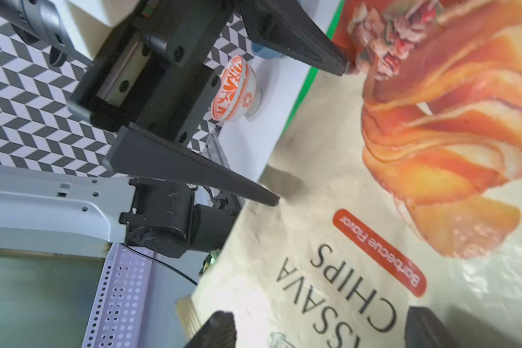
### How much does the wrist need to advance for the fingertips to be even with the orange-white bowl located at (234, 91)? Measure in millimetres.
387

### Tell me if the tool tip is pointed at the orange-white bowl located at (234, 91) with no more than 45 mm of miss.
no

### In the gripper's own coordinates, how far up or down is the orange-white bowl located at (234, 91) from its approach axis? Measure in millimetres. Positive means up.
-36

